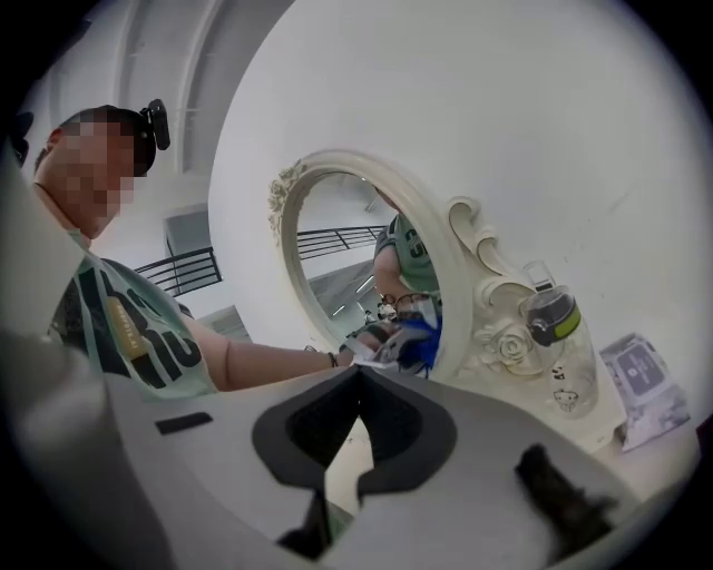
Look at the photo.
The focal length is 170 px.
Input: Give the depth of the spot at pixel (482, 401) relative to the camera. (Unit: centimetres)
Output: 5.4 centimetres
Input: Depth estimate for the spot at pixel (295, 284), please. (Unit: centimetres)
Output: 54.3 centimetres
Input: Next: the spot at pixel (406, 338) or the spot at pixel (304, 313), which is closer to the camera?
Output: the spot at pixel (406, 338)
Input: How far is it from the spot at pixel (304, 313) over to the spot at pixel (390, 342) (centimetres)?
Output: 36.6 centimetres
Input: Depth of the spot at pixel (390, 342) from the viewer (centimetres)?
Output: 25.1 centimetres
